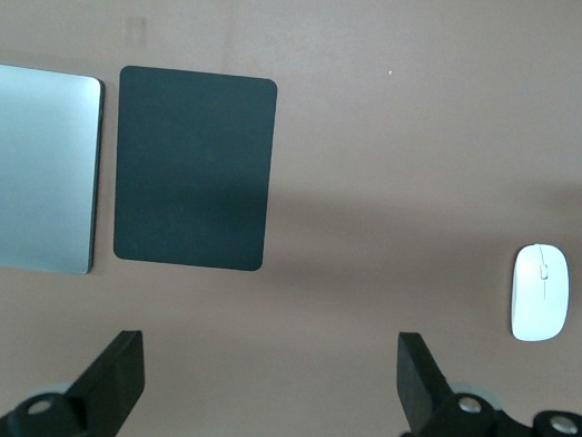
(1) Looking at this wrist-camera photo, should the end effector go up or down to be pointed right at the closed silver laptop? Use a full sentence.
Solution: Judging by the wrist camera, the tool tip reaches alignment with the closed silver laptop by moving up.
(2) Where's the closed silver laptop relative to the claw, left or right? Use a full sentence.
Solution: With respect to the fingers, the closed silver laptop is located on the left.
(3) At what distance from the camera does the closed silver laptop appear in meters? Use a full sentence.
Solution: The distance between the lens and the closed silver laptop is 0.443 meters.
